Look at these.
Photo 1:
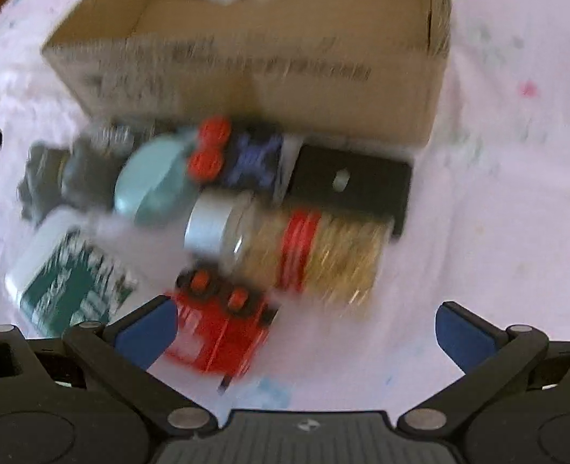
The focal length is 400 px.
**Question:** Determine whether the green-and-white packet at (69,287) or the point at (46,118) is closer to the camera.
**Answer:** the green-and-white packet at (69,287)

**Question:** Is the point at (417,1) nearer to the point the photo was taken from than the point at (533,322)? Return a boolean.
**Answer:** false

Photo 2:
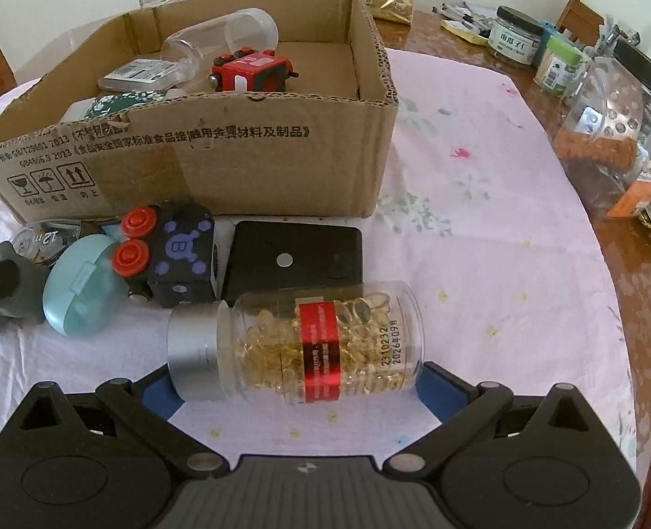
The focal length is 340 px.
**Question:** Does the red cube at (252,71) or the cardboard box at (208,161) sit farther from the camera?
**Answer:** the red cube

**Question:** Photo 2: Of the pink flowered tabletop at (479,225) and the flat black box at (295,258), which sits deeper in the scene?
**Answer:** the pink flowered tabletop

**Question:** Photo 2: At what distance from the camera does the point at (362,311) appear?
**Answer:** ~11.9 centimeters

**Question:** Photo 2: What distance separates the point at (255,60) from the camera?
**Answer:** ~20.0 centimeters

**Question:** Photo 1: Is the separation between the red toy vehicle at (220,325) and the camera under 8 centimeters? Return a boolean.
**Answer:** false

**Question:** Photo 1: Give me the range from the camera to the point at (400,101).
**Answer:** ~19.0 centimeters

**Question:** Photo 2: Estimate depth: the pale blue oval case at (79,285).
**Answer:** ~13.7 centimeters

